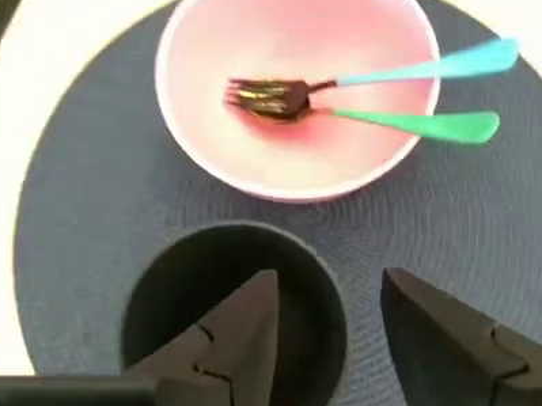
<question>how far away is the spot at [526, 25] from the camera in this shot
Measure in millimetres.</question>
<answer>The spot at [526, 25] has a depth from the camera of 315 millimetres.</answer>
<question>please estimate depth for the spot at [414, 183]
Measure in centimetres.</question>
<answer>Along the camera's viewing axis, the spot at [414, 183] is 28.5 centimetres out.</answer>
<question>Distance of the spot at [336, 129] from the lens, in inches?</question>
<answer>The depth of the spot at [336, 129] is 11.5 inches.</answer>
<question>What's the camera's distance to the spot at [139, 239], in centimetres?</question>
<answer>The distance between the lens and the spot at [139, 239] is 28.8 centimetres.</answer>
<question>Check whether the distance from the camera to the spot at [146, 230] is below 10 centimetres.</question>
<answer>nope</answer>
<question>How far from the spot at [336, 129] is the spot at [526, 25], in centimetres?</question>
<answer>As the crow flies, the spot at [526, 25] to the spot at [336, 129] is 16.7 centimetres.</answer>
